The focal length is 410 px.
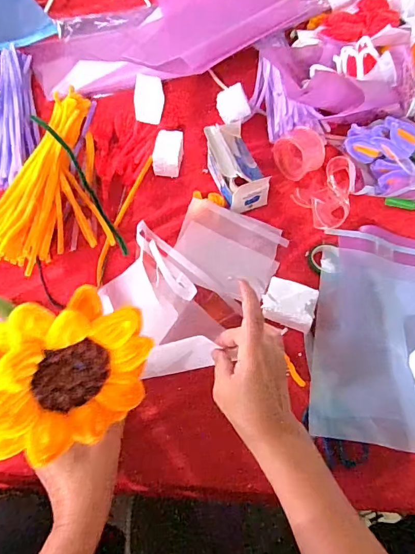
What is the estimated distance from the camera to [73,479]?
1.246 feet

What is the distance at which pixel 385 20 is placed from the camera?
695 millimetres

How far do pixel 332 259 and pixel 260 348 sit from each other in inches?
8.93

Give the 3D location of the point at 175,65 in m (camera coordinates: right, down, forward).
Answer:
(-0.055, -0.371, 0.713)

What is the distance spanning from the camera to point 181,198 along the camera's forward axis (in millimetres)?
634

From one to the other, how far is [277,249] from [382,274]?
15.1 centimetres

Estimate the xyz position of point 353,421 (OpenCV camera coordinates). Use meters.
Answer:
(0.173, 0.171, 0.475)

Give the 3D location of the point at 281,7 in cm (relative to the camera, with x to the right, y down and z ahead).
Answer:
(14.2, -51.0, 75.8)

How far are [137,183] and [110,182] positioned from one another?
4.4cm

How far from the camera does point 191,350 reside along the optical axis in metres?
0.46

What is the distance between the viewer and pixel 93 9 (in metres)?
0.88

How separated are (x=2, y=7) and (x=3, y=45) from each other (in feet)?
0.32

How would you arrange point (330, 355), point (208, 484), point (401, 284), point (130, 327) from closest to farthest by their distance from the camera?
point (130, 327) < point (208, 484) < point (330, 355) < point (401, 284)

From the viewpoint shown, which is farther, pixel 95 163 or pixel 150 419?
pixel 95 163

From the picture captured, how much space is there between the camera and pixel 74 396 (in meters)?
0.27

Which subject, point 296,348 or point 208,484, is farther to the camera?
point 296,348

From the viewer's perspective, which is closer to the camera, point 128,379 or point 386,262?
point 128,379

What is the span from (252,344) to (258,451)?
0.10 meters

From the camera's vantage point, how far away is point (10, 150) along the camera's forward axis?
2.116ft

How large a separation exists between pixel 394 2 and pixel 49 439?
88.2cm

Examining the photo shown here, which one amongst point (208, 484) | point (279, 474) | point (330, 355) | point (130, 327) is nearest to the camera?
point (130, 327)

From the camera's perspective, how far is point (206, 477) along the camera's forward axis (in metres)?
0.46

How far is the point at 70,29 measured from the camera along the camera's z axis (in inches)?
32.63
